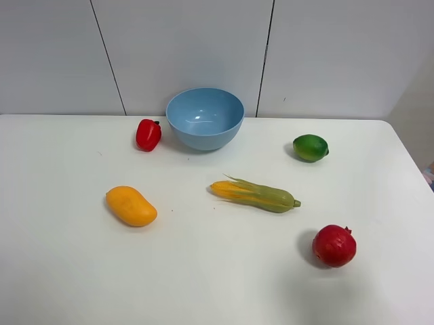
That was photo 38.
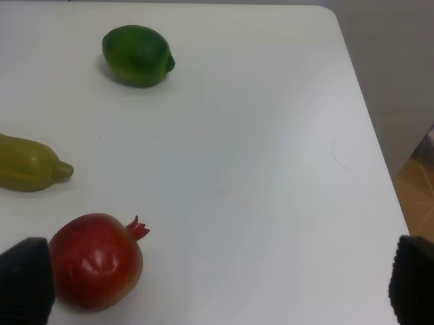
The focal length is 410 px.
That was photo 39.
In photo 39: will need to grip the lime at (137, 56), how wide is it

0.079m.

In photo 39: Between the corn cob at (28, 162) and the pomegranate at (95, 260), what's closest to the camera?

The pomegranate.

